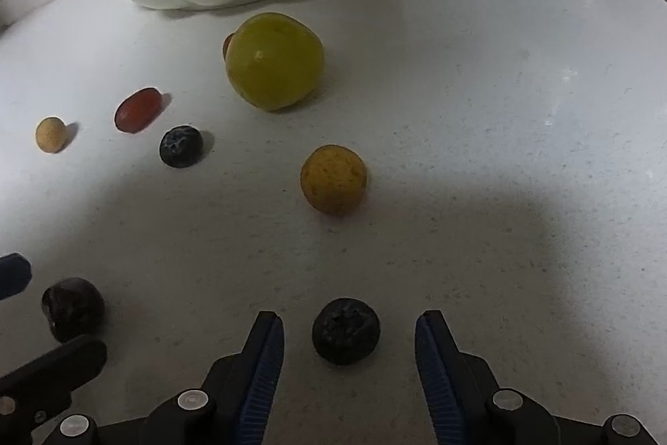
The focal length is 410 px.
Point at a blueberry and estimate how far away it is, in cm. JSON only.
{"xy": [345, 330], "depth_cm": 12.7}
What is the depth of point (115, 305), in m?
0.151
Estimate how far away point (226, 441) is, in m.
0.068
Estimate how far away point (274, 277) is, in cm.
15.4
